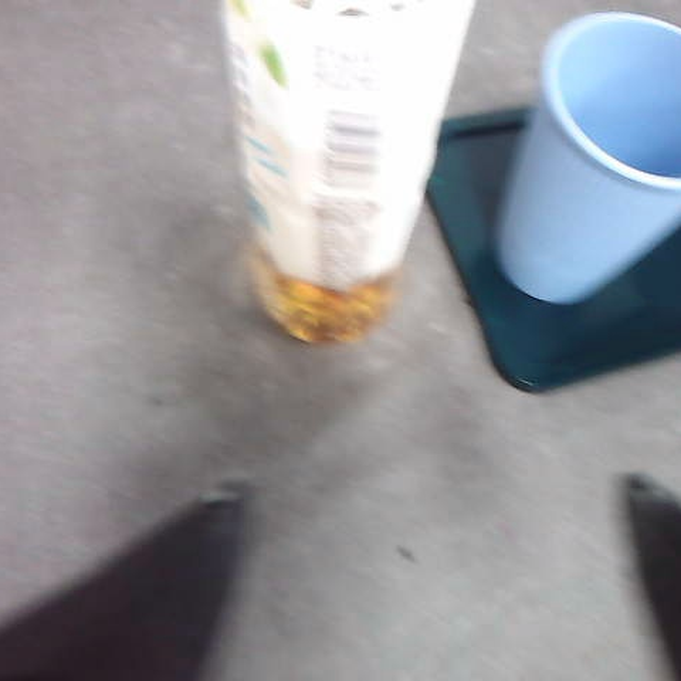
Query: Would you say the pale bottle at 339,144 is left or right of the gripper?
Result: Left, as far as I can tell.
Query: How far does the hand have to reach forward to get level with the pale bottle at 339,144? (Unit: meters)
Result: 0.096 meters or so.
